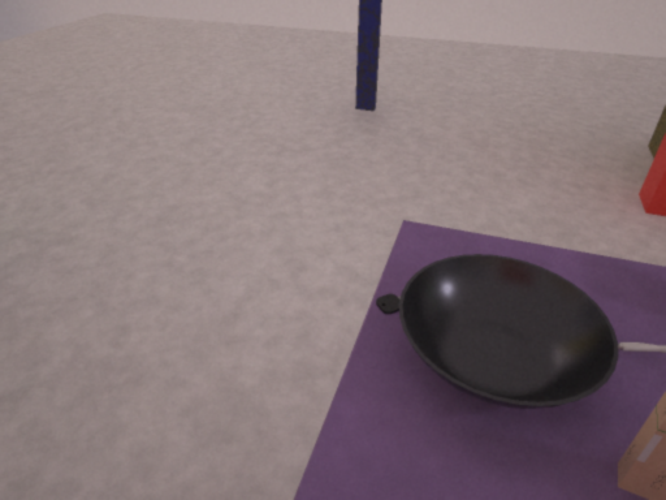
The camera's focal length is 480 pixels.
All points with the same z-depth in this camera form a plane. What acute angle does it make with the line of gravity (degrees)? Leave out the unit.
37
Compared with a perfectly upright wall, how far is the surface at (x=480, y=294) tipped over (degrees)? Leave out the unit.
48
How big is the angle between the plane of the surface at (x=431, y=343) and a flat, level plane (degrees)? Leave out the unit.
38
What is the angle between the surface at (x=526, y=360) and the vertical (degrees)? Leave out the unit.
90
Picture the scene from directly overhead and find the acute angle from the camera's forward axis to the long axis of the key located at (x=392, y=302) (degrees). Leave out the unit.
62
